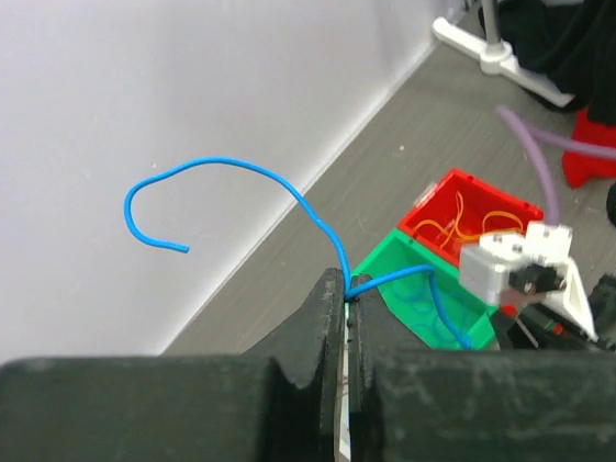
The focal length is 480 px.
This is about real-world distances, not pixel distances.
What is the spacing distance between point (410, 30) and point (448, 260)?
21.57 inches

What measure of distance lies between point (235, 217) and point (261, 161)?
10.5cm

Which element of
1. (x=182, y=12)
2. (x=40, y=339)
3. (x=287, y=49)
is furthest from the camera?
(x=287, y=49)

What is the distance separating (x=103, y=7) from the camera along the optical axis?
1.903 feet

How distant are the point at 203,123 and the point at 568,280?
588 millimetres

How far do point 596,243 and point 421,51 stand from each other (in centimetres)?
54.6

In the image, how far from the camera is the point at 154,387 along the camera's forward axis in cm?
3.5

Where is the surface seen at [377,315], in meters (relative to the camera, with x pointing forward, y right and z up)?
(0.103, 0.015, -0.018)

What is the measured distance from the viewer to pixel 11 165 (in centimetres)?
58.7

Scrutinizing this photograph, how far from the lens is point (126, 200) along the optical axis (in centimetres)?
66.6

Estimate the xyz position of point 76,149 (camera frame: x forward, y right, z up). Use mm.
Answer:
(625, -291, 103)

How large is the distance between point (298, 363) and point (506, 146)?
28.77 inches

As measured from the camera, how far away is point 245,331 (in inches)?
29.75

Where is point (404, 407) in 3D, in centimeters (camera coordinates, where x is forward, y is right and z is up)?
(3.3, 0.7, -1.2)

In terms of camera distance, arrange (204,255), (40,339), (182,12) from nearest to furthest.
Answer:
1. (182,12)
2. (40,339)
3. (204,255)

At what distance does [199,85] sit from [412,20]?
18.14 inches

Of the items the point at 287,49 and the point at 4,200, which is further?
the point at 287,49

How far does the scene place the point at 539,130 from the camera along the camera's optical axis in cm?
70.6

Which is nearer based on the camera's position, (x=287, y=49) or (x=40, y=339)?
(x=40, y=339)

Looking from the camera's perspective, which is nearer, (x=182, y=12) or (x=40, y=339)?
(x=182, y=12)

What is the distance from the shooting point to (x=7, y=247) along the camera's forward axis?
24.37 inches

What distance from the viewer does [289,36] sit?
0.749 m

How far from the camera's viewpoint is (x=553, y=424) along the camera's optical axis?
1.20 inches
